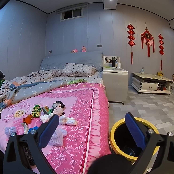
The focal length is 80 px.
What's the camera's distance to the spot at pixel [123, 108]? (Unit: m) Roughly is fine. -> 1.3 m
Estimate the distance from the camera to the spot at pixel [38, 66]. (Unit: m) Roughly is fine. -> 2.4 m
How far back from the lens is the spot at pixel [65, 121]? (Unit: m) Roughly is fine. -> 0.3 m
